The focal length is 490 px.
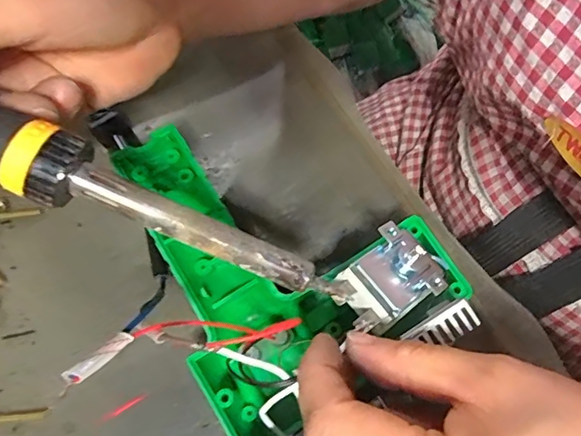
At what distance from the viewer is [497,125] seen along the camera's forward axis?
25.6cm

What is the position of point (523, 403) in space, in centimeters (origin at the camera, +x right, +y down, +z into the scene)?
(6.8, 5.5, 13.2)

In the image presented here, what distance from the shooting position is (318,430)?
134mm

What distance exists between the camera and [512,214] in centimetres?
26.8

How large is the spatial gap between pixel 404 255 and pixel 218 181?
0.116 m

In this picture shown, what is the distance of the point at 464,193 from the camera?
12.03 inches

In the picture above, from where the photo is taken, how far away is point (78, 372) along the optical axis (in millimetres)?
162

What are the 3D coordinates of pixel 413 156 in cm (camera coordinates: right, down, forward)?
(9.7, -4.9, 37.4)

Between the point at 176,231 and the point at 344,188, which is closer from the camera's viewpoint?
the point at 176,231

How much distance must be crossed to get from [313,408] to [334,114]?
0.186m

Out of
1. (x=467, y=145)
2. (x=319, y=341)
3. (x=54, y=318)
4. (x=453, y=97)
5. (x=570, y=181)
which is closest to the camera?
(x=319, y=341)

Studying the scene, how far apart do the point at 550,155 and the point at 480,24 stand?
0.245 feet

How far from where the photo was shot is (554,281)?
0.835ft

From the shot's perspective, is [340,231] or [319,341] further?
[340,231]

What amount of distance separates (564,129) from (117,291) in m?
0.217

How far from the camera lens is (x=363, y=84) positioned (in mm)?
1097

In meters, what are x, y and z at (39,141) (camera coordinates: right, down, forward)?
(-0.075, -0.023, 0.167)

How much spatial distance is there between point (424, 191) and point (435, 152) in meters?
0.031

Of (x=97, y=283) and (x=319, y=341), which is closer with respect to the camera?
(x=319, y=341)

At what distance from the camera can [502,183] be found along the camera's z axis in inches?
10.89

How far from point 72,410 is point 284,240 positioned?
0.392 ft

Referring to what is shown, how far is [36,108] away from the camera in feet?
0.606

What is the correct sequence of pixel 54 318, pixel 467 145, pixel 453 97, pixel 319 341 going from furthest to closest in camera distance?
pixel 453 97 → pixel 467 145 → pixel 54 318 → pixel 319 341
